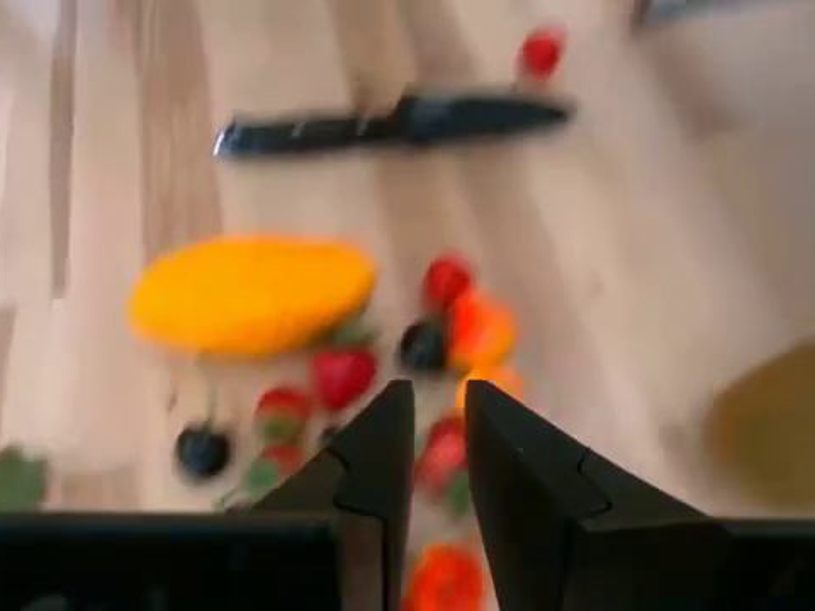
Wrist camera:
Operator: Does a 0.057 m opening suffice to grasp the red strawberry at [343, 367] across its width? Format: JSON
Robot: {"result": true}
